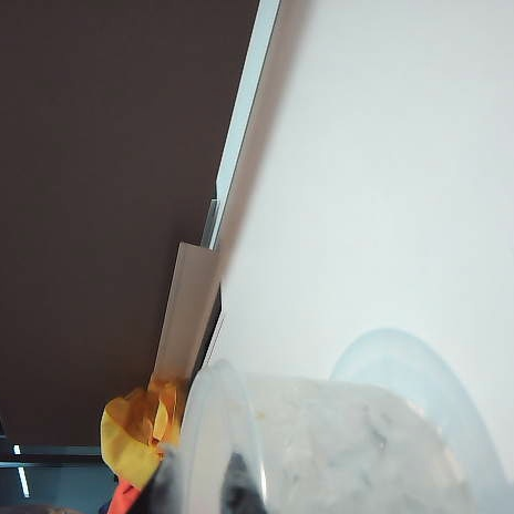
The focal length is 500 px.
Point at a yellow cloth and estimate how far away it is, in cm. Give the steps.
Position in the image: (142, 420)
Edges: (132, 483), (146, 390)
Size in the image = √((146 - 132)² + (483 - 390)²) = 94 px
True size ≈ 17.0 cm
Depth = focal length · true size / size in the image = 500 · 17.0 / 94 = 90.4 cm
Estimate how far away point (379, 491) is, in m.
0.151
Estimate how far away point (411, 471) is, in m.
0.159
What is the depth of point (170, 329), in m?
0.784
